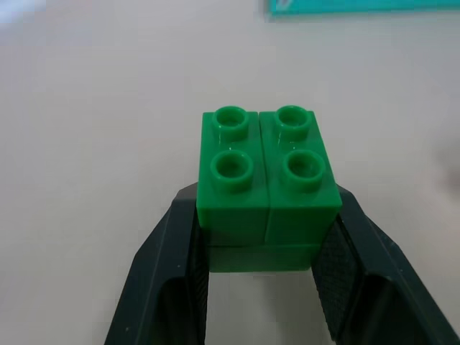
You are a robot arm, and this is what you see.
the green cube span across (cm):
3.3
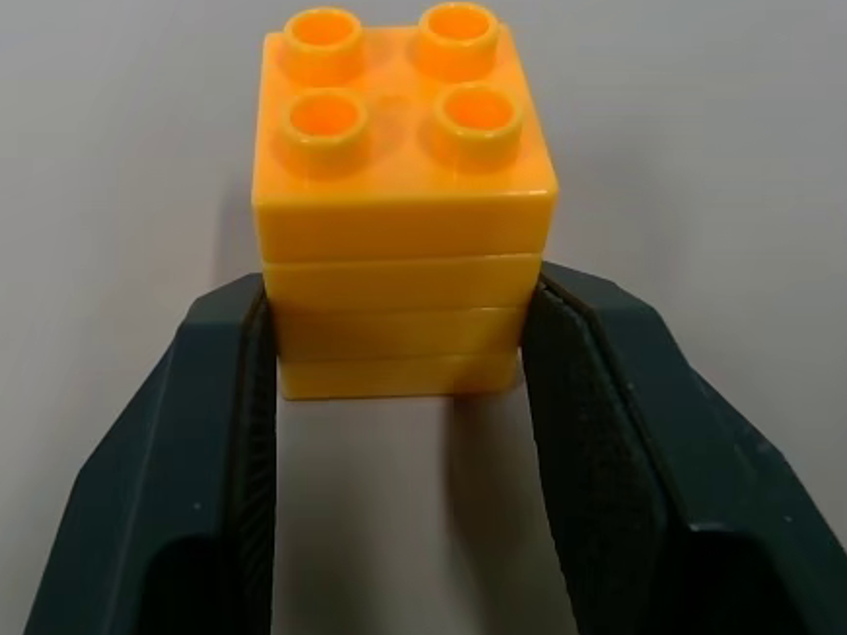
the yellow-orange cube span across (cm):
3.1
